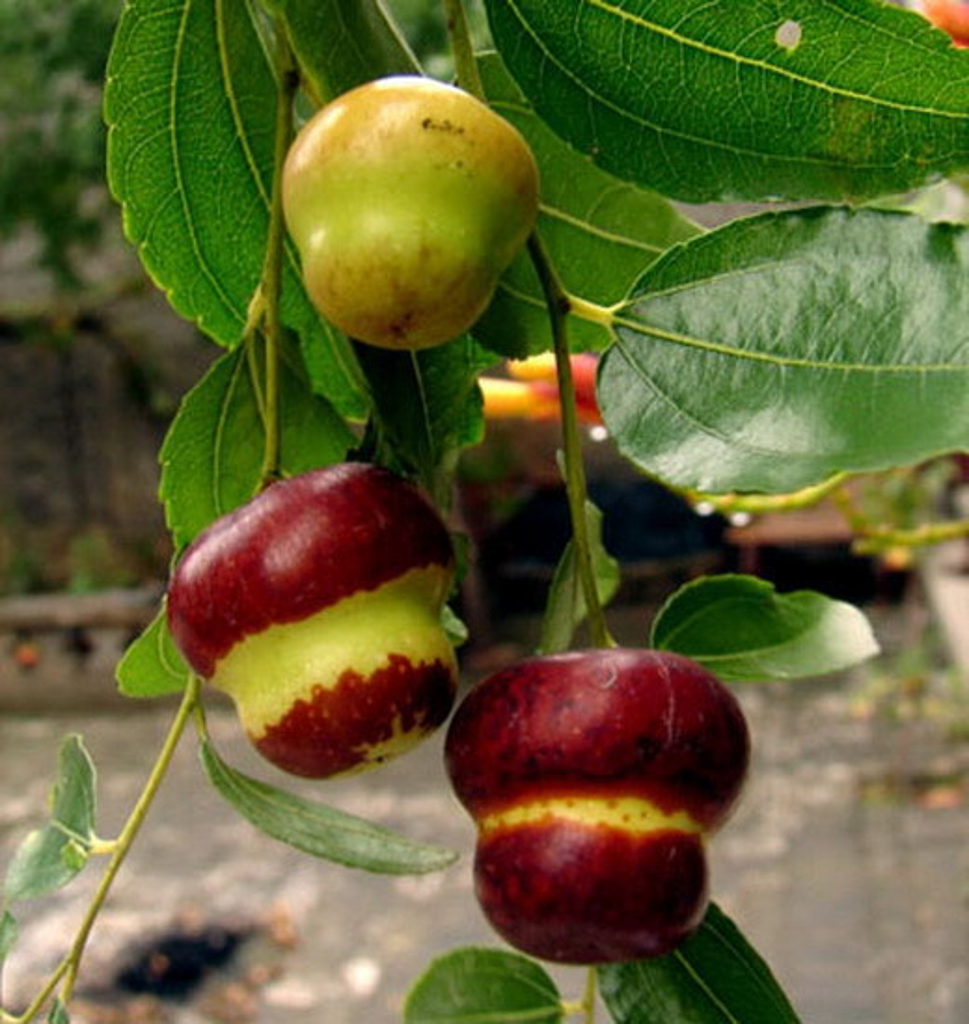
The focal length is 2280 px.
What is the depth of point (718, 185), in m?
0.23
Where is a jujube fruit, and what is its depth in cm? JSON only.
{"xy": [325, 617], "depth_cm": 21.7}
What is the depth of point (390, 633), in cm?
21.7
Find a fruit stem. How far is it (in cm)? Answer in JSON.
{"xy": [274, 261], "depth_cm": 23.2}
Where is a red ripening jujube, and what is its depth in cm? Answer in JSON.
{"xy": [595, 797], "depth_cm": 21.2}
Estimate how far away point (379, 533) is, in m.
0.22
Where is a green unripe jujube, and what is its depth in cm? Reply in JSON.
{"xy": [407, 209], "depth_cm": 21.0}
